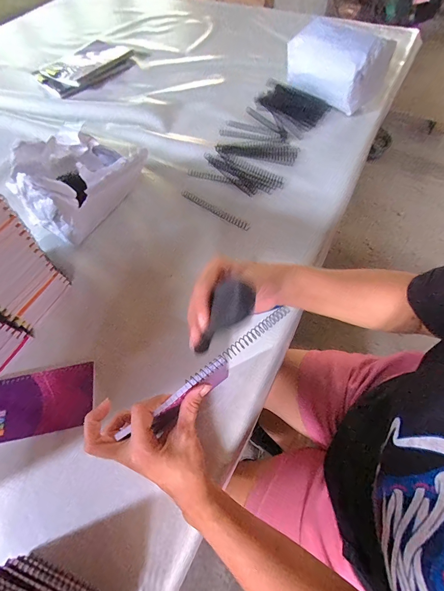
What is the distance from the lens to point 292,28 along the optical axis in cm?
90.2

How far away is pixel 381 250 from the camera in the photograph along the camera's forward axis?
144.9 cm

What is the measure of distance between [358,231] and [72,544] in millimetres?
1555

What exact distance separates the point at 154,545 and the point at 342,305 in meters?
0.328

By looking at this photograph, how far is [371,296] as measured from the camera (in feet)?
1.138

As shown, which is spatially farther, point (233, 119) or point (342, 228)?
point (342, 228)

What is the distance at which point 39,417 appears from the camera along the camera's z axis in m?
0.369

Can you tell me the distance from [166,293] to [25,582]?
0.335 m

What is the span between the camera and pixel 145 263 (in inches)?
19.25

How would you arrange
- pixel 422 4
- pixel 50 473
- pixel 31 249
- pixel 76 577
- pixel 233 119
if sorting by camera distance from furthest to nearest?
pixel 422 4
pixel 233 119
pixel 31 249
pixel 50 473
pixel 76 577

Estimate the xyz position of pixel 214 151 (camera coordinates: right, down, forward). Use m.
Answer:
(-0.015, -0.288, 0.598)

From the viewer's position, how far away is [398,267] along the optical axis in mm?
1431

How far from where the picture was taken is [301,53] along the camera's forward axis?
0.651m

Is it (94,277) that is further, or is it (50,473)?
(94,277)

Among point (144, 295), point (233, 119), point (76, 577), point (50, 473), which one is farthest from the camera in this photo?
point (233, 119)

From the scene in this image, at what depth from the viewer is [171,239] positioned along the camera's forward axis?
515mm

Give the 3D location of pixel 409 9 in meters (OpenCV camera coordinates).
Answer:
(0.770, -1.176, 1.230)

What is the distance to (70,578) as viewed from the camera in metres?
0.290

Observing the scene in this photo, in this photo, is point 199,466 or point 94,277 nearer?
point 199,466

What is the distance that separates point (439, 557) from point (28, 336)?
494mm

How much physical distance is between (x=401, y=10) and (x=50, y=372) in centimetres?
182.5

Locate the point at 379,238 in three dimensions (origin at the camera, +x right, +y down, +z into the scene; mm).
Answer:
(773, -278, 1467)

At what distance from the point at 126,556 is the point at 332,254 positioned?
1378 millimetres
